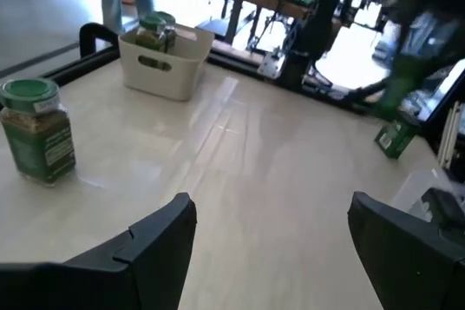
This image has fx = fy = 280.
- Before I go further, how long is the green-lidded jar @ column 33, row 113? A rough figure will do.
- That's around 11 centimeters.
